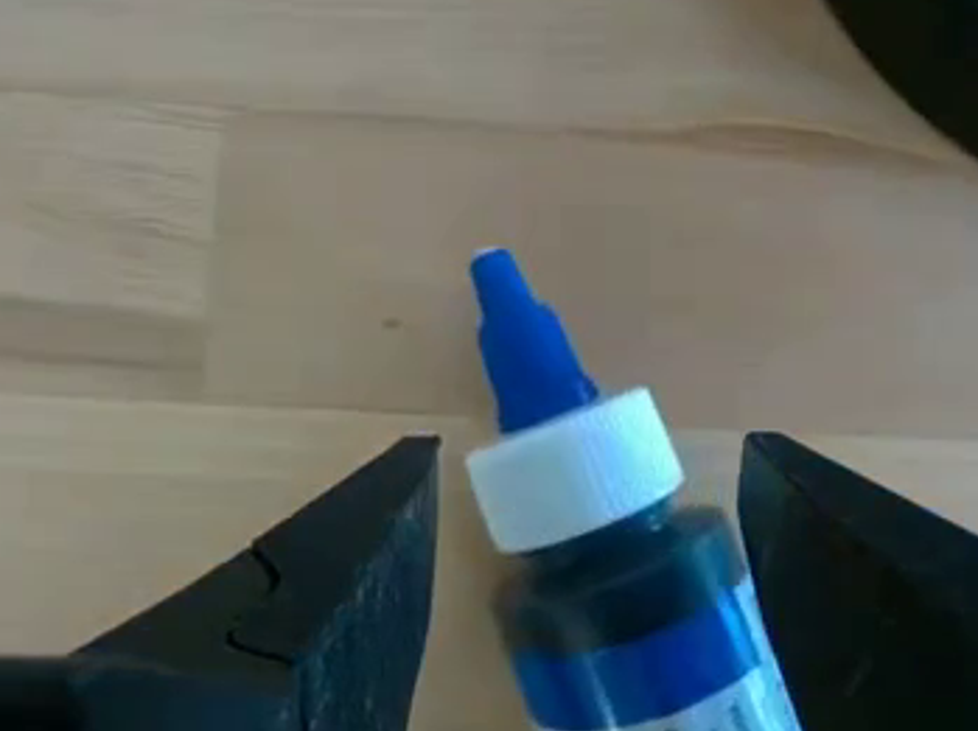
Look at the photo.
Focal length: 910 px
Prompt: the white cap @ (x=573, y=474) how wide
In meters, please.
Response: My estimate is 0.014 m.

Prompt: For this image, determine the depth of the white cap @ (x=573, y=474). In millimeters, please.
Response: Its depth is about 116 mm.

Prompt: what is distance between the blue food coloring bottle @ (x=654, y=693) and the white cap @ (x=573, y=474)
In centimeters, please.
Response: It's about 2.8 cm.

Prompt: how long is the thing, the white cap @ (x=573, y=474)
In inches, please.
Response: It measures roughly 1.0 in.

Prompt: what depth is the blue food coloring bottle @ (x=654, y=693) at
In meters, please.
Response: I'd say 0.110 m.

